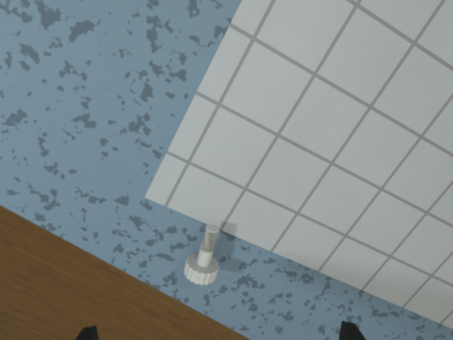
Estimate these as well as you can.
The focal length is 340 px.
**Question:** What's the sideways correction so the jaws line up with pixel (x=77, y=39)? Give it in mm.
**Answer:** 64 mm to the left, more or less.

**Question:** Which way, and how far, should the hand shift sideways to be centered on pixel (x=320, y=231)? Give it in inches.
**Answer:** Best guess: 2.4 in to the right.

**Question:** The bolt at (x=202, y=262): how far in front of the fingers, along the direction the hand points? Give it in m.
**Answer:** Roughly 0.064 m.

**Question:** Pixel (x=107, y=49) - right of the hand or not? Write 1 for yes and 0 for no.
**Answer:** 0

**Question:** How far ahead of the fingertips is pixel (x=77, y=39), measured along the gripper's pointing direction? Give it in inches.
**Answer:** Roughly 3.0 in.

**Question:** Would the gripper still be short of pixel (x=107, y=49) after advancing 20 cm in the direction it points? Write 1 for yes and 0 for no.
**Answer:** 0

